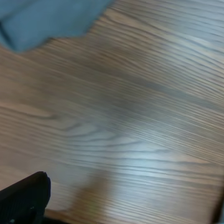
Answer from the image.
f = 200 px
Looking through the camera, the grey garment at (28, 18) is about 213 mm away.
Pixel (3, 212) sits 73 mm from the camera.
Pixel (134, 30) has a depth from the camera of 256 mm.
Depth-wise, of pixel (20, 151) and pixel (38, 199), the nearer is pixel (38, 199).
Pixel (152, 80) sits 272 mm from the camera.
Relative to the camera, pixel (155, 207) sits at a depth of 343 mm.
